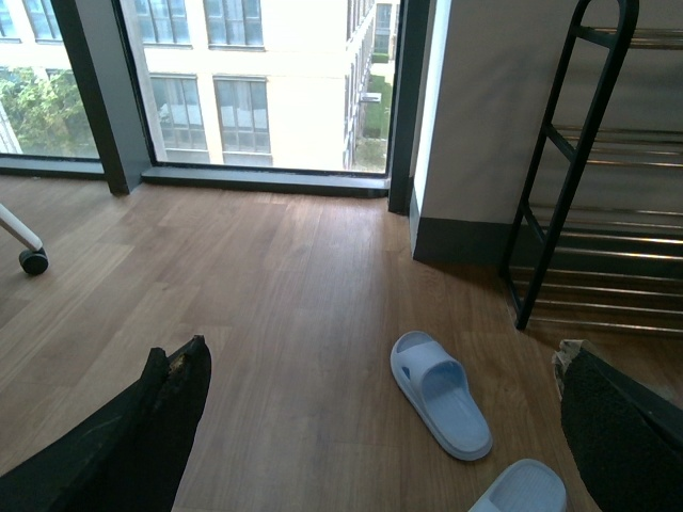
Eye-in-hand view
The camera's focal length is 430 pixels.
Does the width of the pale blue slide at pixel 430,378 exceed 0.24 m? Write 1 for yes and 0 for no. 0
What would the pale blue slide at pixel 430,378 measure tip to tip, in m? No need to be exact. 0.24
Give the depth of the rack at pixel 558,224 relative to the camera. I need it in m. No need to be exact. 0.67
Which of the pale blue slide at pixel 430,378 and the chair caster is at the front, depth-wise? pale blue slide
